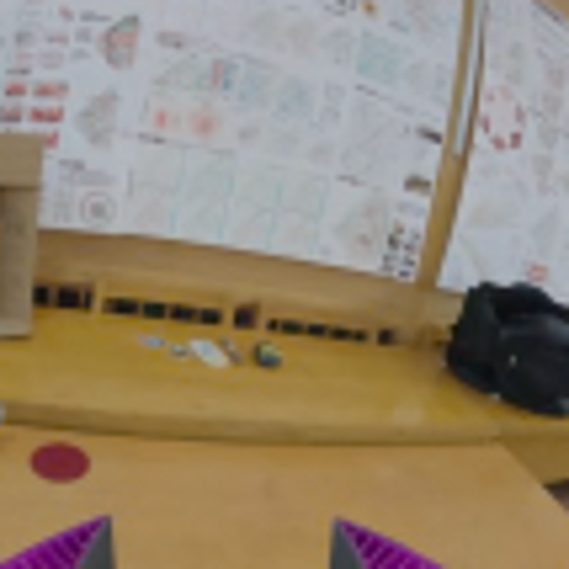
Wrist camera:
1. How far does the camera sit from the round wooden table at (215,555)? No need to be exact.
50 cm
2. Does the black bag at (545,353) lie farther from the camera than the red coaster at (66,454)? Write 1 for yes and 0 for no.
1
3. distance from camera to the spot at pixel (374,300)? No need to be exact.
134 cm
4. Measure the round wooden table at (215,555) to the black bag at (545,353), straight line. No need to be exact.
95 cm
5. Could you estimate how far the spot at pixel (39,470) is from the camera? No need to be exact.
55 cm
